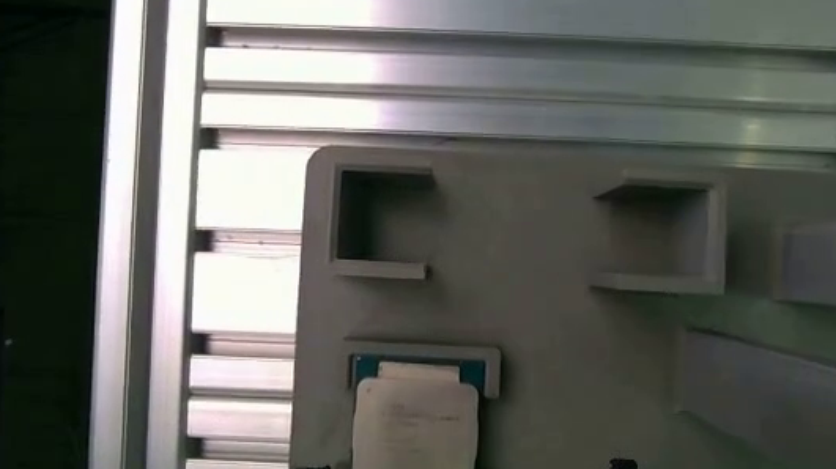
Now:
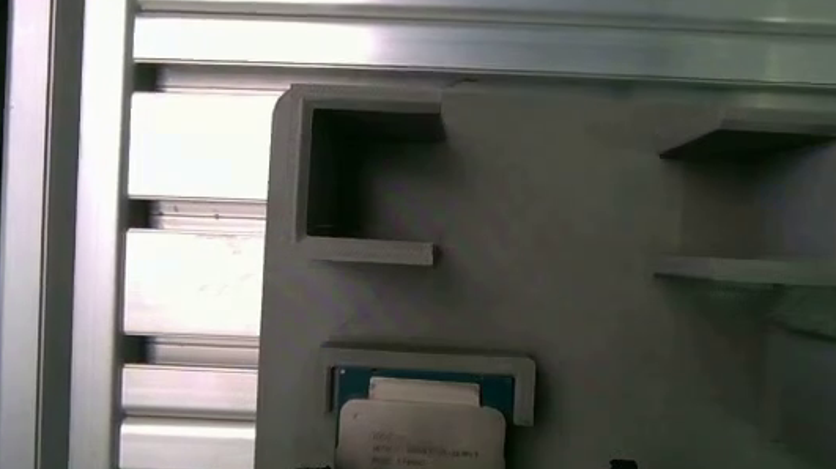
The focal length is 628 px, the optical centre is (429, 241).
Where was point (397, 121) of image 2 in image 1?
[399, 176]
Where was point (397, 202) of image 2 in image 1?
[399, 232]
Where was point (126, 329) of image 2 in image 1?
[193, 329]
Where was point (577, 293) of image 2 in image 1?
[533, 300]
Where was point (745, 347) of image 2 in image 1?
[659, 341]
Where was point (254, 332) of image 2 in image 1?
[290, 330]
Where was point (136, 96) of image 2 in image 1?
[202, 152]
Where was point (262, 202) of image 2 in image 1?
[297, 232]
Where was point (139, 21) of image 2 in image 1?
[205, 96]
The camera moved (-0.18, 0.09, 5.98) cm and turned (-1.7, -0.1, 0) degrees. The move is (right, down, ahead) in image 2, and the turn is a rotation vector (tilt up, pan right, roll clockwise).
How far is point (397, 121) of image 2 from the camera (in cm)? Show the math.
Same point in image 1: (399, 176)
Lens distortion: small
Without the rotation = (399, 176) rotated by (1.7, 0.1, 0) degrees = (400, 157)
Shift in y = 157 - 121 = 36 px
Pixels from centre = 157 - 241 = -84 px
Depth = (focal length × move down - pixels from centre × move ahead) / shift = (628 × 0.09 - (-84) × 5.98) / 36 = (56.52 - (-502.32)) / 36 = 558.84 / 36 = 15.5 cm
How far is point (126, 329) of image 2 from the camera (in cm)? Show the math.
Same point in image 1: (193, 329)
Lens distortion: small
Without the rotation = (193, 329) rotated by (1.7, 0.1, 0) degrees = (195, 310)
Shift in x = 195 - 126 = 69 px
Pixels from centre = 195 - 429 = -234 px
Depth = (focal length × move right - pixels from centre × move ahead) / shift = (628 × (-0.18) - (-234) × 5.98) / 69 = (-113.04 - (-1399.32)) / 69 = 1286.28 / 69 = 18.6 cm
